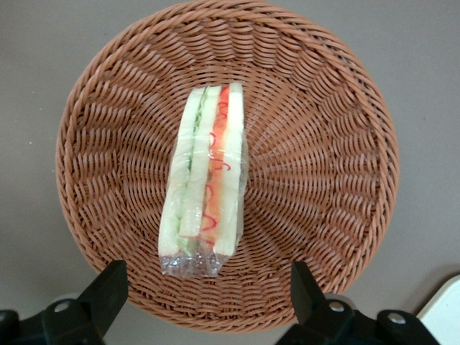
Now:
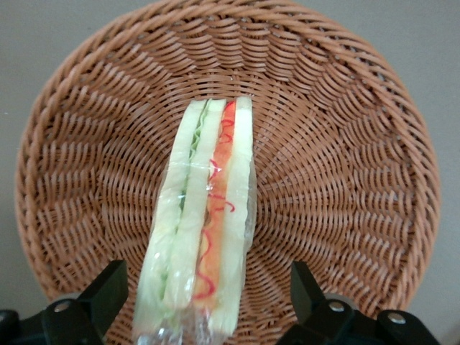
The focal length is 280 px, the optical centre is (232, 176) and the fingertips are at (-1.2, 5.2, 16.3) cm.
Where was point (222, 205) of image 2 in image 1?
[220, 166]
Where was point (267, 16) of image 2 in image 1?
[249, 16]
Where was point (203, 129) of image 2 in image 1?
[204, 109]
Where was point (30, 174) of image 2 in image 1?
[67, 154]
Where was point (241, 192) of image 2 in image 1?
[235, 156]
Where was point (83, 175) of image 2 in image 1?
[107, 156]
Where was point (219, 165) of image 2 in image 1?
[217, 136]
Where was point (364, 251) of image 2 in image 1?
[344, 207]
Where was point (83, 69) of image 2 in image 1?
[106, 67]
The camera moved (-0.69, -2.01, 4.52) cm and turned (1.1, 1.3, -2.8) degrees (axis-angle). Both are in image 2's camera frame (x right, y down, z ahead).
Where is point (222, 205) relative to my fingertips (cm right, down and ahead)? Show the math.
Match in image 1: (220, 166)
Lens distortion: small
With the camera's turn undone = (220, 166) rotated by (-1.1, -1.3, 2.8) degrees = (214, 171)
Parallax in y = 171 − 205 = -34 px
Pixels from centre = 171 − 176 = -5 px
Depth = (focal length × move down − pixels from centre × move ahead) ÷ parallax = (280 × (-2.01) − (-5) × 4.52) ÷ (-34) = (-562.8 − (-22.6)) ÷ (-34) = -540.2 ÷ (-34) = 15.9 cm
Right of the camera = (x − centre x) × depth ÷ focal length = (222 − 232) × 15.9 ÷ 280 = -0.6 cm
Down from the camera = (y − centre y) × depth ÷ focal length = (205 − 176) × 15.9 ÷ 280 = 1.6 cm
Offset = (right, down, depth) − fingertips = (-0.6, 1.6, 15.9) − (-1.2, 5.2, 16.3) = (0.6, -3.6, -0.4) cm
Between the fingers? no
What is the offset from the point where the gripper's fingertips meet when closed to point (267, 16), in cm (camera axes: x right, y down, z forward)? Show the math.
Match in image 1: (249, 16)
Lens distortion: small
With the camera's turn undone = (249, 16) rotated by (-1.1, -1.3, 2.8) degrees = (250, 24)
Parallax in x = 250 − 267 = -17 px
Pixels from centre = 250 − 232 = 18 px
Depth = (focal length × move right − pixels from centre × move ahead) ÷ parallax = (280 × (-0.69) − 18 × 4.52) ÷ (-17) = (-193.2 − 81.36) ÷ (-17) = -274.56 ÷ (-17) = 16.2 cm
Right of the camera = (x − centre x) × depth ÷ focal length = (267 − 232) × 16.2 ÷ 280 = 2.0 cm
Down from the camera = (y − centre y) × depth ÷ focal length = (16 − 176) × 16.2 ÷ 280 = -9.3 cm
Offset = (right, down, depth) − fingertips = (2.0, -9.3, 16.2) − (-1.2, 5.2, 16.3) = (3.2, -14.5, -0.1) cm
Between the fingers? no
